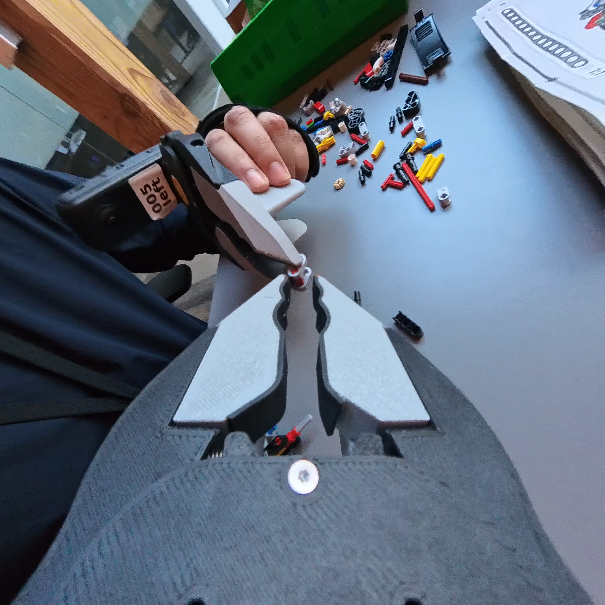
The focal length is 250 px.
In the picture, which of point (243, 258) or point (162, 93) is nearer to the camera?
point (243, 258)

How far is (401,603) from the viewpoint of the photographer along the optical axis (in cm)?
3.6

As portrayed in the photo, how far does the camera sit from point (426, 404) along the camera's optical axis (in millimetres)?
68

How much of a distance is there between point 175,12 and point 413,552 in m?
5.100

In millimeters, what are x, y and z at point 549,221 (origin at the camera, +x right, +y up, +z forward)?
(154, 51, 158)

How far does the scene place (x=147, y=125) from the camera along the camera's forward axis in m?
0.794

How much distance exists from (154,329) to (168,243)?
137 mm

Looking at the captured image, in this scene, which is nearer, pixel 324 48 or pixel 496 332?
pixel 496 332

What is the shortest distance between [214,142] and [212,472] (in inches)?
7.42

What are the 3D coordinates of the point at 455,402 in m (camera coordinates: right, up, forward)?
(0.042, -0.027, 0.069)

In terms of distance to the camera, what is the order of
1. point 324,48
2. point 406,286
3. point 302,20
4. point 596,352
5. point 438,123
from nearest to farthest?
point 596,352 → point 406,286 → point 438,123 → point 302,20 → point 324,48

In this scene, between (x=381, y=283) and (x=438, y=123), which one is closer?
(x=381, y=283)

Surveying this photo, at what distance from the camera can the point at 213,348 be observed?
8.5 centimetres

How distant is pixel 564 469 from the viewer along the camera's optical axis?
12.1 centimetres

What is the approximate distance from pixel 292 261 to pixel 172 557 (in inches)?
4.57

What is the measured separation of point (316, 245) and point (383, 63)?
0.244 metres

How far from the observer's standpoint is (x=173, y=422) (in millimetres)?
64

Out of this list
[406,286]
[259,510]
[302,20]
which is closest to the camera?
[259,510]

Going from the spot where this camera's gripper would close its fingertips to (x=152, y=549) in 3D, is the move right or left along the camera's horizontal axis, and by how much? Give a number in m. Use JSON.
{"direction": "left", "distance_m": 0.024}

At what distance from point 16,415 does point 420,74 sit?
1.600 feet

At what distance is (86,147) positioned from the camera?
220.6 centimetres

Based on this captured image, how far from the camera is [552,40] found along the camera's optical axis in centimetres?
17.8

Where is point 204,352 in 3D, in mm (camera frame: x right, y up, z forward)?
(-32, -17, 84)

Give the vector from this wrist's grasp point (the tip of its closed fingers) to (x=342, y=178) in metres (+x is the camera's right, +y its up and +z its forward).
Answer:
(0.046, 0.124, 0.130)

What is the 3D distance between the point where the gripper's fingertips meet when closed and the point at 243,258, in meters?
0.053

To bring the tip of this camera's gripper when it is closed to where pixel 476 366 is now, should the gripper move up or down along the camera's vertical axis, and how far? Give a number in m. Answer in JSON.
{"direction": "down", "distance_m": 0.053}

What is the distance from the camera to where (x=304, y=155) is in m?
0.209
